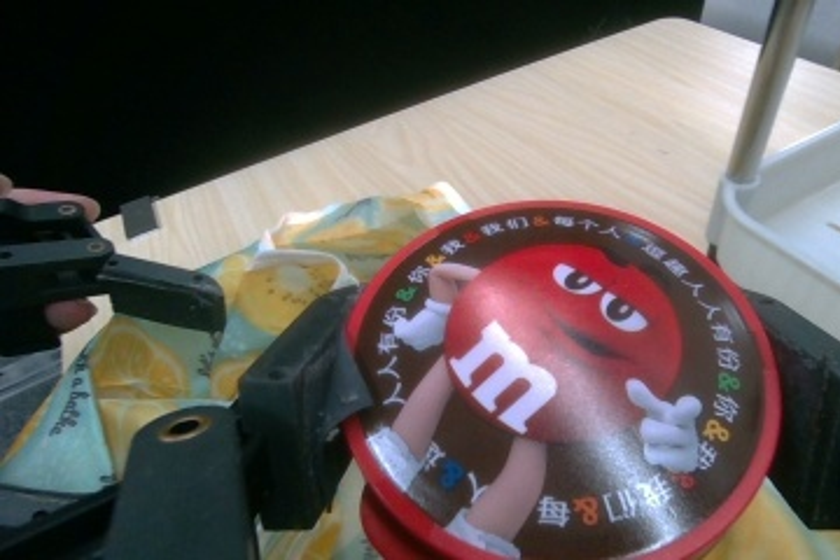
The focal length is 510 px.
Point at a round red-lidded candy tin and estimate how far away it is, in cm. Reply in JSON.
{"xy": [565, 432], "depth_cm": 7.0}
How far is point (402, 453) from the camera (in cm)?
6.9
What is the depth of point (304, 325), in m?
0.081
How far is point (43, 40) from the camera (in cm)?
43.5
